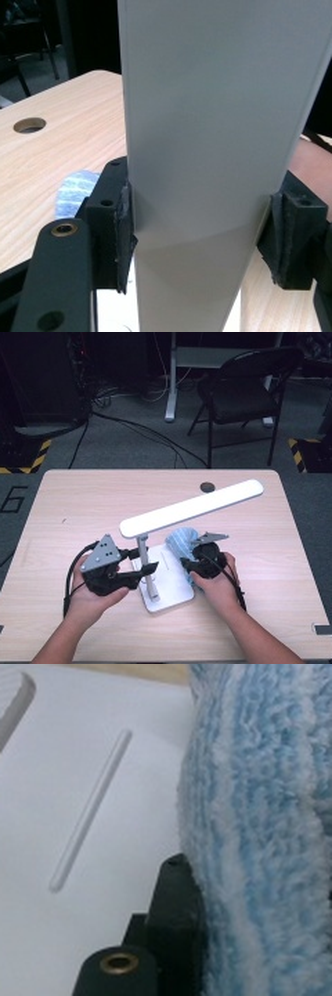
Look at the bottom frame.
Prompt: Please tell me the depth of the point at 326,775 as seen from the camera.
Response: 3.2 in.

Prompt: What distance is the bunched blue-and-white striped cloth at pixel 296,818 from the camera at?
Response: 3.1 in.

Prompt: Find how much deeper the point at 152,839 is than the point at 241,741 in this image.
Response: 1.7 in.

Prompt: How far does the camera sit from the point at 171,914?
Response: 2.9 in.

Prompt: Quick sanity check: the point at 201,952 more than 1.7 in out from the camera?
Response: Yes.

